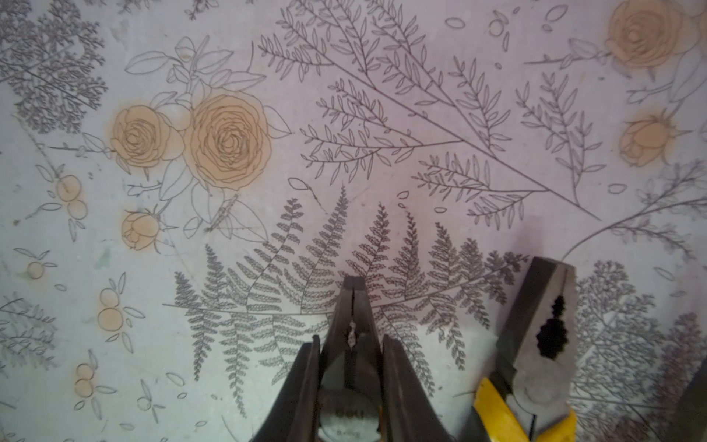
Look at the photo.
The spot at pixel (477, 292) is at a depth of 11 centimetres.
Seen from the camera, the spot at pixel (270, 337) lies at a depth of 12 centimetres.
The camera depth at the spot at pixel (320, 104) is 11 centimetres.
The picture puts the spot at pixel (470, 340) at a depth of 11 centimetres.
Looking through the camera, the spot at pixel (253, 195) is about 11 centimetres away.
The range from the camera to the spot at pixel (563, 354) is 9 centimetres.
The spot at pixel (270, 337) and the spot at pixel (57, 315) are 11 centimetres apart.
The distance separating the spot at pixel (477, 292) and the spot at pixel (253, 195) is roughly 11 centimetres.
